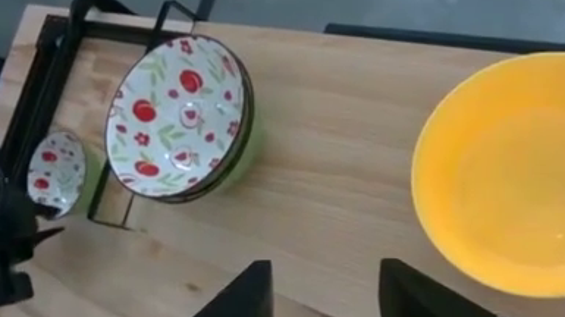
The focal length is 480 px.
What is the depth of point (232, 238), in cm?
37.1
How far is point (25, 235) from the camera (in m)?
0.538
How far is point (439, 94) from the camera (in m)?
0.315
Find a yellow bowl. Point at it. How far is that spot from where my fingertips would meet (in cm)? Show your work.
Where the fingertips would meet: at (337, 288), depth: about 10.9 cm
Yellow bowl: at (553, 170), depth: about 26.0 cm
Ahead = object depth - fingertip depth = 26.0 - 10.9 = 15.1 cm
Right of the fingertips: about 13.4 cm
Down from the fingertips: about -3.8 cm
Total distance = sqrt(ahead^2 + right^2 + down^2) = sqrt(15.1^2 + 13.4^2 + (-3.8)^2) = 20.5 cm
